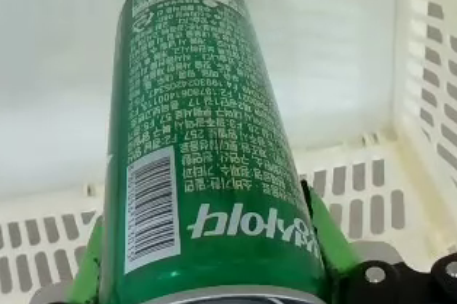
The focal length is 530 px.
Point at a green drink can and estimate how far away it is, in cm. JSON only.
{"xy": [205, 175], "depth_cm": 11.6}
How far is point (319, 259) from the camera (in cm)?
10.8
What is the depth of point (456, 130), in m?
0.208
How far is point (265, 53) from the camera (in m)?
0.257
